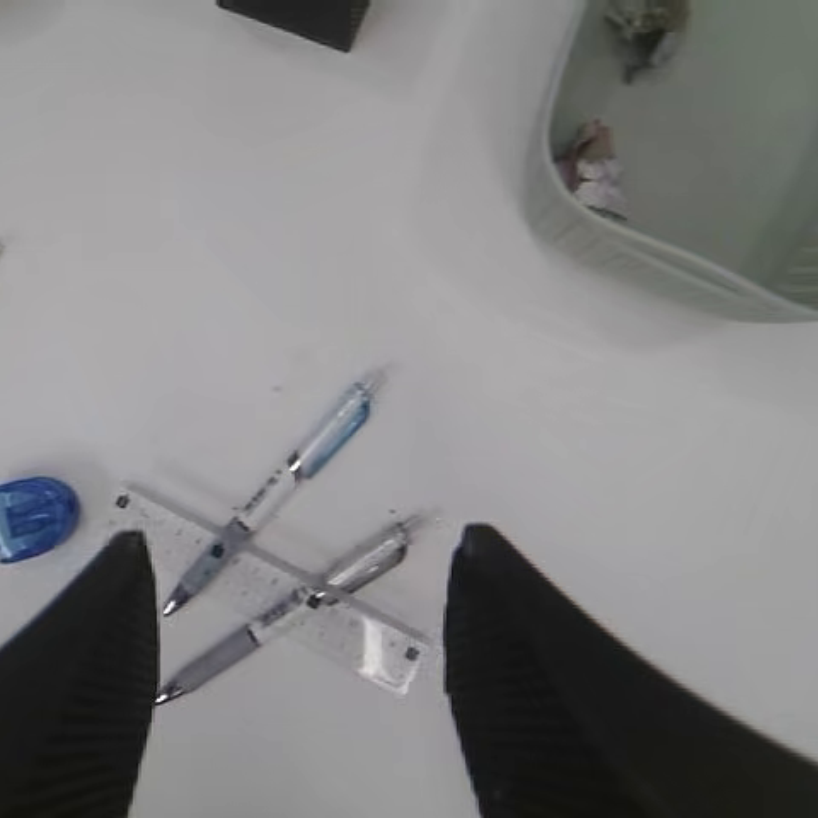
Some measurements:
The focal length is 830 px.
Q: What is the projected distance from the fingertips to the ruler along the approach direction? Use a full sentence.
A: The forward distance from the fingertips along the gripper's pointing direction to the ruler is 20.1 centimetres.
Q: Aligning with the ruler. Lateral correction? Vertical correction? Use a full sentence.
A: Pointing the fingers straight at the ruler calls for a shift of 2.9 centimetres right and 19.2 centimetres down.
